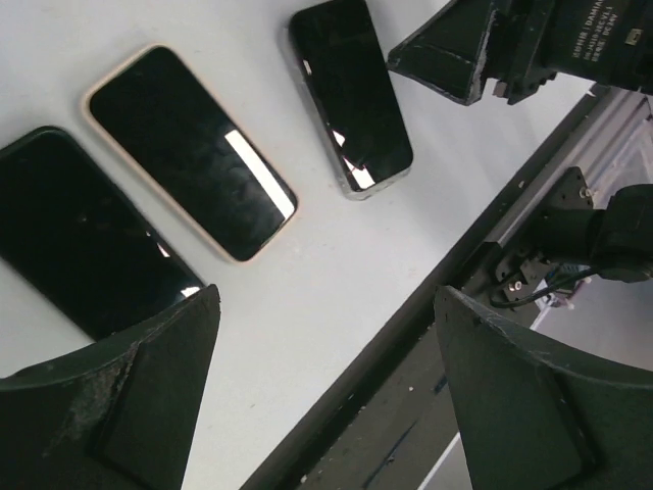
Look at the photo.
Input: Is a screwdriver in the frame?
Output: Nope
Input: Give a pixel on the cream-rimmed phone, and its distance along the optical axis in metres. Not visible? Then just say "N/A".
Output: (189, 153), 0.271 m
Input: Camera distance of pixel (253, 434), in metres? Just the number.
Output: 0.318
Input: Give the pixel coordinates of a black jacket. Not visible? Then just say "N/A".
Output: N/A
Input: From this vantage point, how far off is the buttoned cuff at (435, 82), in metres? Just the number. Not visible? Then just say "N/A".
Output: N/A
